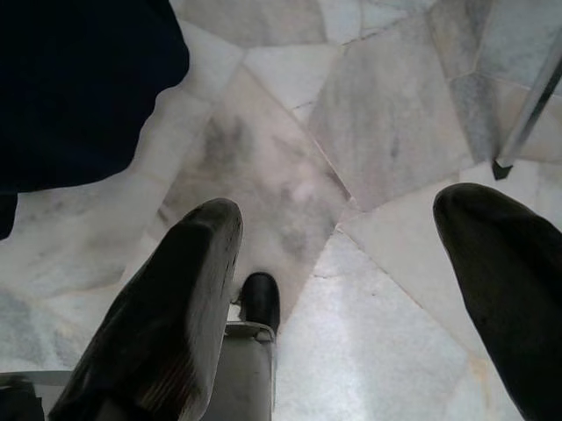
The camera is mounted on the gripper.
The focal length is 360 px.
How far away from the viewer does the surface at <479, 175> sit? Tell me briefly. Close to 63.7 cm.
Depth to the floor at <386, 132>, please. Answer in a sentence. I'd estimate 65.0 cm.
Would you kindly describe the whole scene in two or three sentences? The view looks onto a floor of irregular white, grey and beige stone pieces. Two dark, rounded gripper fingers reach in from the bottom left and the right, and a dark navy or black fabric-like shape fills the upper left corner. A thin metal leg with a black tip stands at the upper right, and near the bottom there is a greyish object with a shiny black rounded part at its end.
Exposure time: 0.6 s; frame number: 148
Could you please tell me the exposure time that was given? It is 0.6 s.
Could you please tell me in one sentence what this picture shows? It shows a view of a pale, marble-like floor with two dark gripper fingers reaching in from the lower part of the frame.
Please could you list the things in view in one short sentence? There are two dark gripper fingers, a stone floor, a dark fabric-like shape, a thin metal leg with a black tip, and a greyish object with a shiny black end.
